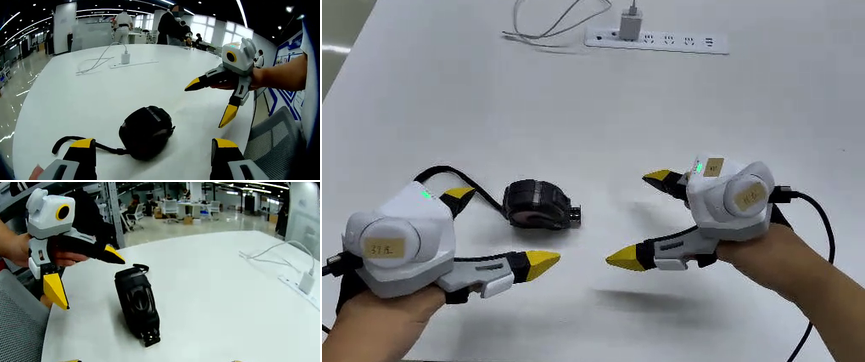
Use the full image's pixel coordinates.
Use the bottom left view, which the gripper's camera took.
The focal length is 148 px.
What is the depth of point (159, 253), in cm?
48.4
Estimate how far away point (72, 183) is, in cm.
82.1
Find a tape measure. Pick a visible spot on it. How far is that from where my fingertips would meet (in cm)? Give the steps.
Where the fingertips would meet: pixel (160, 357), depth ≈ 12.5 cm
Tape measure: pixel (138, 303), depth ≈ 19.7 cm
Forward = object depth - fingertip depth = 19.7 - 12.5 = 7.2 cm
Right of the fingertips ≈ -2.7 cm
Down from the fingertips ≈ -4.4 cm
Total distance = √(forward² + right² + down²) = √(7.2² + (-2.7)² + (-4.4)²) = 8.9 cm
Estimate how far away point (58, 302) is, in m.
0.138
